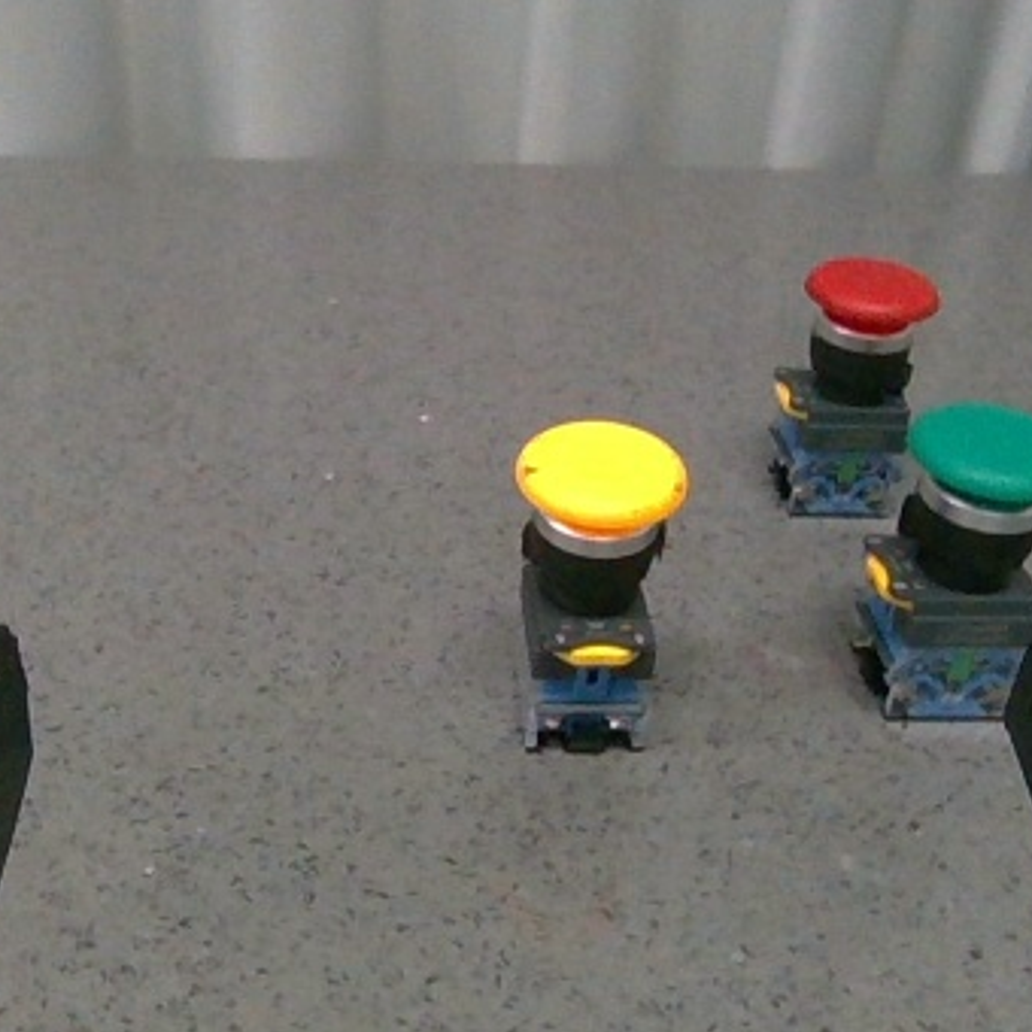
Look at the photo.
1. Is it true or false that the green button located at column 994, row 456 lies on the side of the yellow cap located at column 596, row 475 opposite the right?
False
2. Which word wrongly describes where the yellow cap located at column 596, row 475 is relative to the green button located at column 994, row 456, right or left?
Right
